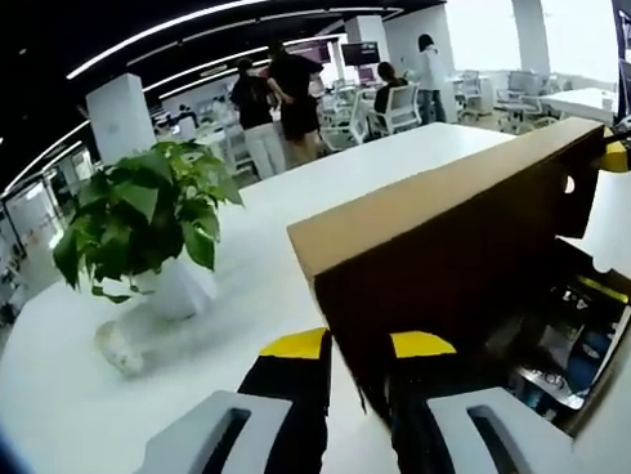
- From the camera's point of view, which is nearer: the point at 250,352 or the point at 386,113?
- the point at 250,352
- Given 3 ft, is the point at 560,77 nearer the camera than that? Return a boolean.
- false
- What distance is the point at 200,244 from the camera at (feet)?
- 1.1 ft
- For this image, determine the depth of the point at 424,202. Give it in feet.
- 0.4 ft
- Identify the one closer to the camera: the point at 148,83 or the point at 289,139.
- the point at 289,139
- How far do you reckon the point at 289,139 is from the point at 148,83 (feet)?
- 15.0 ft
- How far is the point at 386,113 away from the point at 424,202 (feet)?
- 10.2 ft
